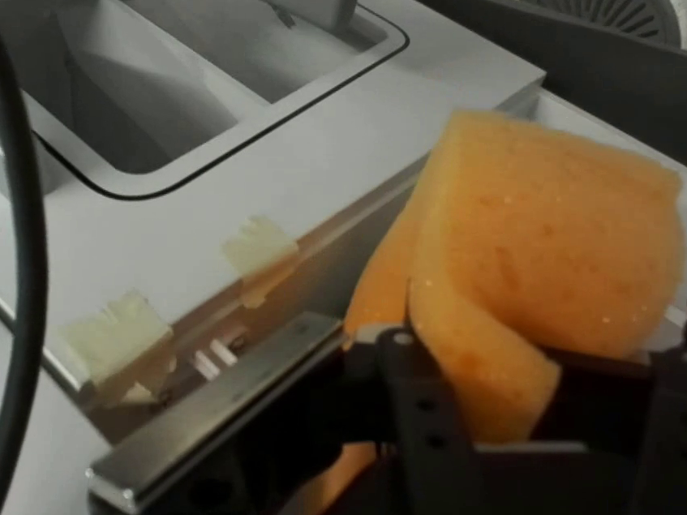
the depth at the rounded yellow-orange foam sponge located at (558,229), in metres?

0.131

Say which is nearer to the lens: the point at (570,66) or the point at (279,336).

point at (279,336)

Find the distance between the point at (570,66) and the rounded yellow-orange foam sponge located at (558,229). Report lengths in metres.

0.290

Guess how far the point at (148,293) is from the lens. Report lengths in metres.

0.168

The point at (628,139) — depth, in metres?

0.325

